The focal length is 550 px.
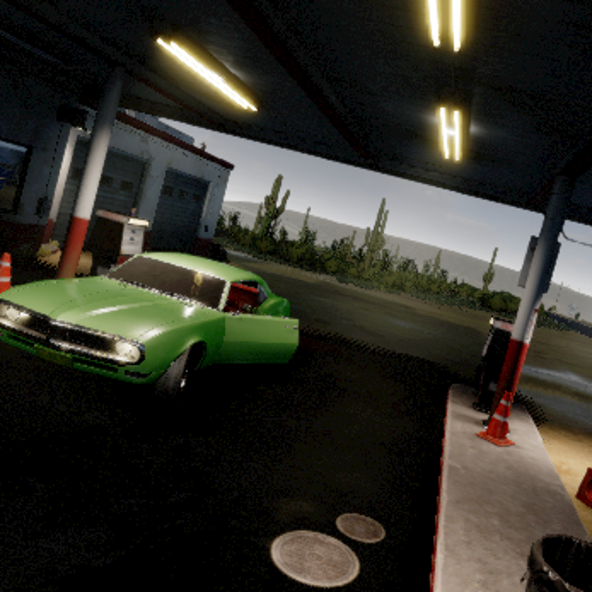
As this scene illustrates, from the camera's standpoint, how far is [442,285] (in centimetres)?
5722

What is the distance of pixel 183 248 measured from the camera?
23381 mm

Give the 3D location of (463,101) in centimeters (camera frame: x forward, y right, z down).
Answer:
(578, 188, -218)

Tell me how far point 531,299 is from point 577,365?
49.4ft

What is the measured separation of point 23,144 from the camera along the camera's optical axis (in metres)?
13.1

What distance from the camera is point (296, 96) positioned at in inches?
334

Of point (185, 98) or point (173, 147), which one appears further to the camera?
point (173, 147)

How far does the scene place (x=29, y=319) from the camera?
6316 mm

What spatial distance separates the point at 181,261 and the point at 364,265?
199 ft

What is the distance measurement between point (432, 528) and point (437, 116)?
201 inches

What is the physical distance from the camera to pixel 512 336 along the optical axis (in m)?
7.75

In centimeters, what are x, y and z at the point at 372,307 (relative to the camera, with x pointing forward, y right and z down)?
(2349, 345, 51)

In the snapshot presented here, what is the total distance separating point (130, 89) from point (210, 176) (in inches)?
421

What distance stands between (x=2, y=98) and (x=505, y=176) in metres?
10.4

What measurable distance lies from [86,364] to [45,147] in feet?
30.5

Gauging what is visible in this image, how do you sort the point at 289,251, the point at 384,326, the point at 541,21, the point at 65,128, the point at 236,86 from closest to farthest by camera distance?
the point at 541,21, the point at 236,86, the point at 65,128, the point at 384,326, the point at 289,251

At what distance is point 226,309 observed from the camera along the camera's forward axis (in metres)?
8.54

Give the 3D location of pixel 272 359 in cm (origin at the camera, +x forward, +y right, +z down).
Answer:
(824, -28, 92)

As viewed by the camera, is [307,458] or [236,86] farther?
[236,86]

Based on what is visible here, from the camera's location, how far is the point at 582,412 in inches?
447

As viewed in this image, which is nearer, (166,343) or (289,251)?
(166,343)

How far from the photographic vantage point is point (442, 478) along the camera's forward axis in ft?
18.7

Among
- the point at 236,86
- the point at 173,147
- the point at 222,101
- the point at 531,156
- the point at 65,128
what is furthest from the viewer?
the point at 173,147
